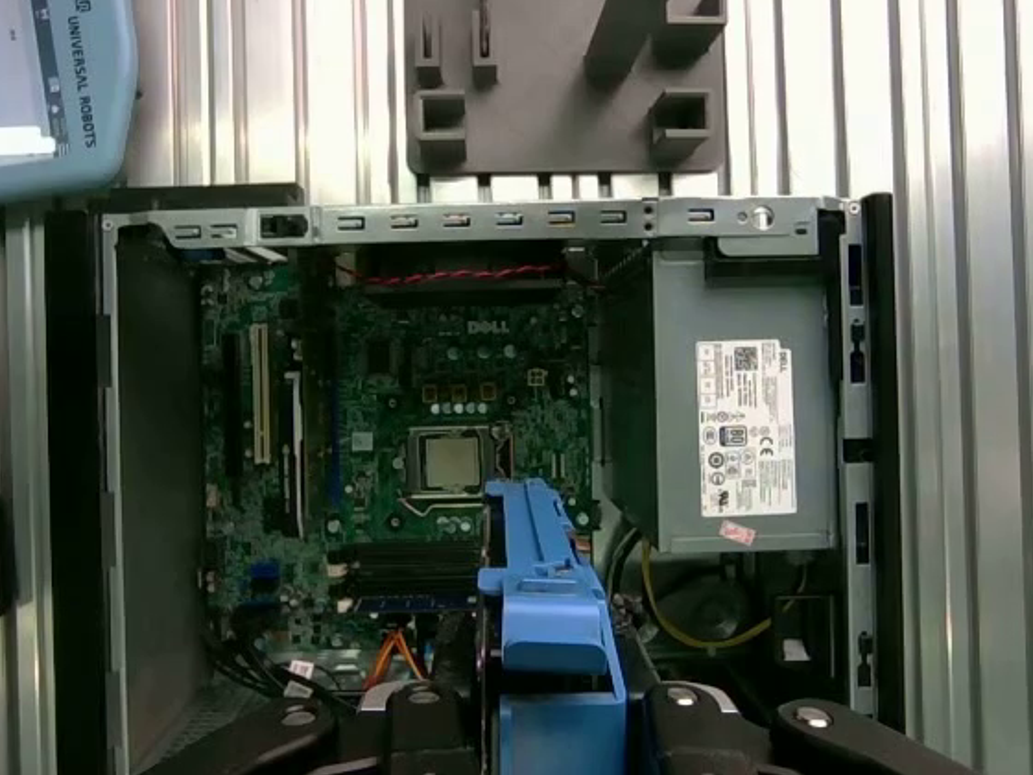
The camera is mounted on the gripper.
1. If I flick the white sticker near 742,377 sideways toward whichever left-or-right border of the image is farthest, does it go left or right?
Left.
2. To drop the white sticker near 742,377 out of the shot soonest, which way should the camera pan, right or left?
Left.
